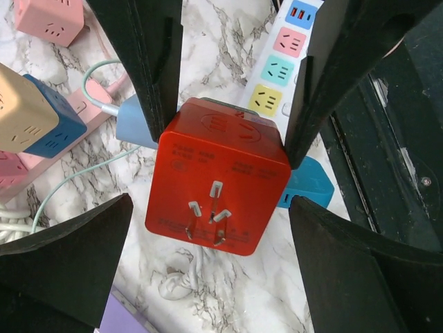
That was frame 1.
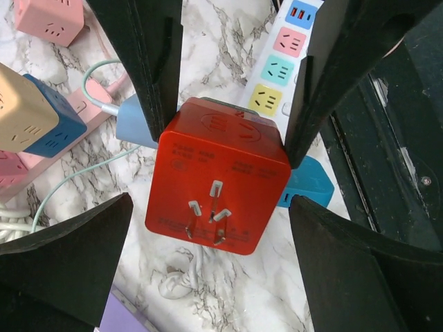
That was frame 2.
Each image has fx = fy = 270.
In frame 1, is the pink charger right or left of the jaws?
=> left
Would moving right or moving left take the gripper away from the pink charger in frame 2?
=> right
